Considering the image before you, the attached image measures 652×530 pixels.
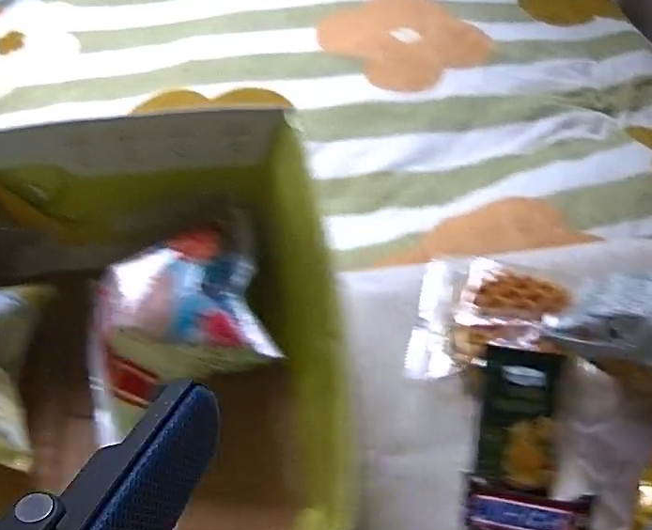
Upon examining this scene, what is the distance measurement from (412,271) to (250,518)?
0.227 m

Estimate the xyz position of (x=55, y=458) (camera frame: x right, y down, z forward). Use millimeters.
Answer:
(-188, 129, 347)

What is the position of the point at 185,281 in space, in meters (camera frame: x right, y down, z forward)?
(-0.083, 0.010, 0.332)

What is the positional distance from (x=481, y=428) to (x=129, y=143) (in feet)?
0.958

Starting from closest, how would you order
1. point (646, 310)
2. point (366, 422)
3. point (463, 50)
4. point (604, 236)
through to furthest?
point (646, 310) → point (366, 422) → point (604, 236) → point (463, 50)

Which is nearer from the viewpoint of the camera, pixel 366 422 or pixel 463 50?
pixel 366 422

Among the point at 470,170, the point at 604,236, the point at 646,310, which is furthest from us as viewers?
the point at 470,170

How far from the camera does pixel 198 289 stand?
33.0cm

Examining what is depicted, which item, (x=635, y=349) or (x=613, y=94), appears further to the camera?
(x=613, y=94)

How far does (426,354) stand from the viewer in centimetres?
39.2

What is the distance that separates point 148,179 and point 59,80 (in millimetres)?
737

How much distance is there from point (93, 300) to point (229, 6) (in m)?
0.829

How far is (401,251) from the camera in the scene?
2.287ft

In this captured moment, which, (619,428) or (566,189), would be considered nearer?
(619,428)

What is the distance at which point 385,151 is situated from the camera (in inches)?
32.19

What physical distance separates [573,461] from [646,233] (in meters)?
0.401

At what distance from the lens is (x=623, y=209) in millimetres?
665

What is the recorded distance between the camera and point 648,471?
286mm

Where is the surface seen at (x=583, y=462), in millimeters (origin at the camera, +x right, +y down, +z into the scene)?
(159, 131, 330)

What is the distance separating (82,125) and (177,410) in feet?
1.018

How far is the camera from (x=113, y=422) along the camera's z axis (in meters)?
0.322

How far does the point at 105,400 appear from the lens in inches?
12.79

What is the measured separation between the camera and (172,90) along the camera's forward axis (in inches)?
36.41
